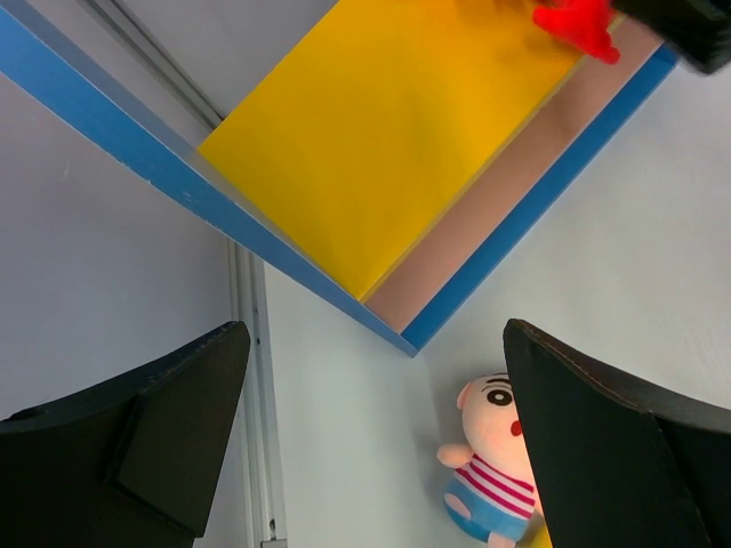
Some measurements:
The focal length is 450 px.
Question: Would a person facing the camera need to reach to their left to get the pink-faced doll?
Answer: Yes

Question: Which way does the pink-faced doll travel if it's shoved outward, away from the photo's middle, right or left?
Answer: Right

